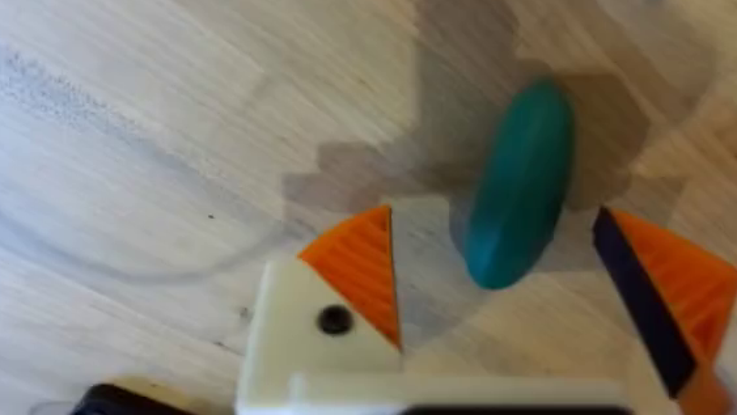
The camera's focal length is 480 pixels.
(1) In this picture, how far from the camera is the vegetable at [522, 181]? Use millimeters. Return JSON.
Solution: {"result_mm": 167}
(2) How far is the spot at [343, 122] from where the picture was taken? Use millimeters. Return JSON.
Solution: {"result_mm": 185}
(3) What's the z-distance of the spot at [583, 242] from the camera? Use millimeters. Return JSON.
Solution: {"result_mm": 219}
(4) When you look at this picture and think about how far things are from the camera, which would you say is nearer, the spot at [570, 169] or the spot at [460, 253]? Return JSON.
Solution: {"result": "spot at [570, 169]"}
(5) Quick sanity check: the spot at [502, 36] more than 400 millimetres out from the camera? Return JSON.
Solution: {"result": false}
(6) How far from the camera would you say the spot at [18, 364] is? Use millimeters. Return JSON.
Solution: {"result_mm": 252}
